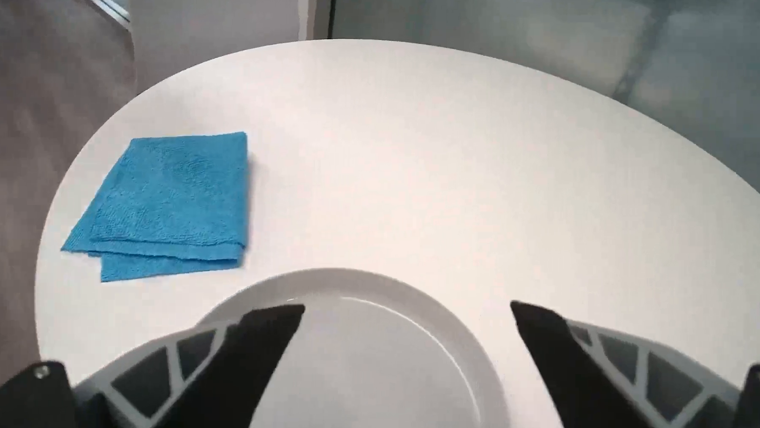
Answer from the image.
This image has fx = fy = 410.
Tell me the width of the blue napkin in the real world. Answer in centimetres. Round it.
13 centimeters.
